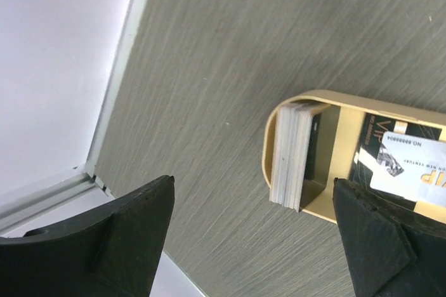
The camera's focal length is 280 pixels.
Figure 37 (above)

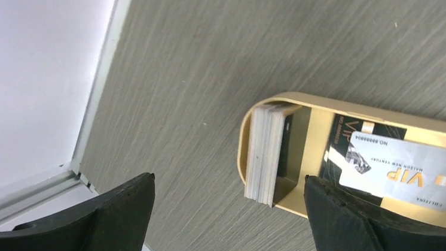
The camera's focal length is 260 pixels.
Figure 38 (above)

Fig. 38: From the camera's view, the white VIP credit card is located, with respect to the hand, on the right.
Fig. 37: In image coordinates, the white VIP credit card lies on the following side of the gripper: right.
